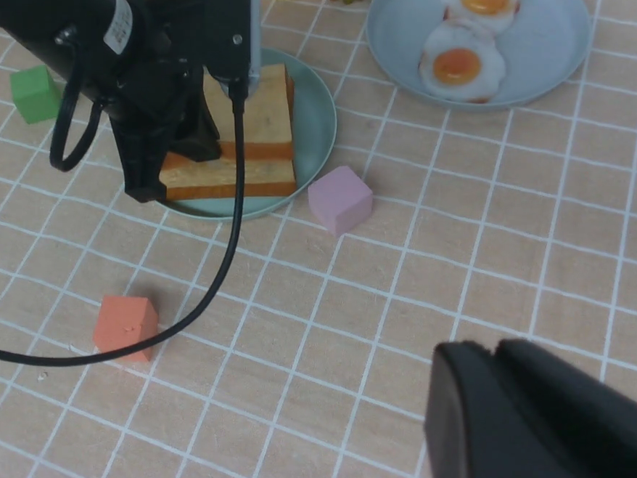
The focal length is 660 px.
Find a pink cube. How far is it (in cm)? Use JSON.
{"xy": [338, 192], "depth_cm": 49.4}
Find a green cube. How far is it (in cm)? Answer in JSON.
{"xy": [35, 91], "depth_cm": 59.4}
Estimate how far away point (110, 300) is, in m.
0.48
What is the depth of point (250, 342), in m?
0.48
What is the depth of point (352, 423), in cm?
44.5
